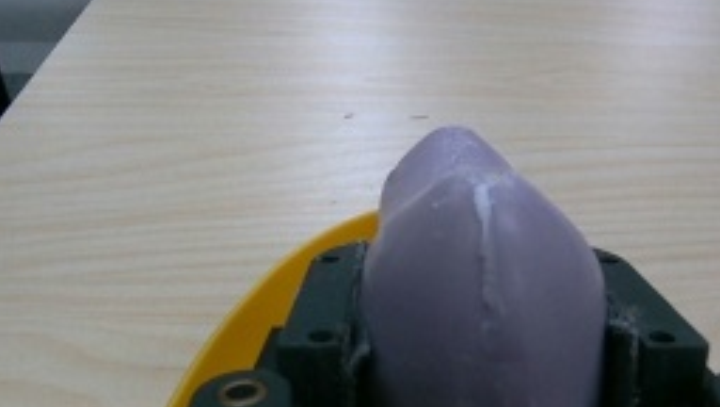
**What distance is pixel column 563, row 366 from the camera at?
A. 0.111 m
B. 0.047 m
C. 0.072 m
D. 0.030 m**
C

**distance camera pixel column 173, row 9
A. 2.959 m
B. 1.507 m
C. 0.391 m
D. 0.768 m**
C

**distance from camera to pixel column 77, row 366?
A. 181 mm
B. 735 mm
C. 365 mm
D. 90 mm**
A

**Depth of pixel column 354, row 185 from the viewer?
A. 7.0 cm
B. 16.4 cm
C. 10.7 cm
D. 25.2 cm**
D

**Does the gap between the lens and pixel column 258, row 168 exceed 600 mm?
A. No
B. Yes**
A

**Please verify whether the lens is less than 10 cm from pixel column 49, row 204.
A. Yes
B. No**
B

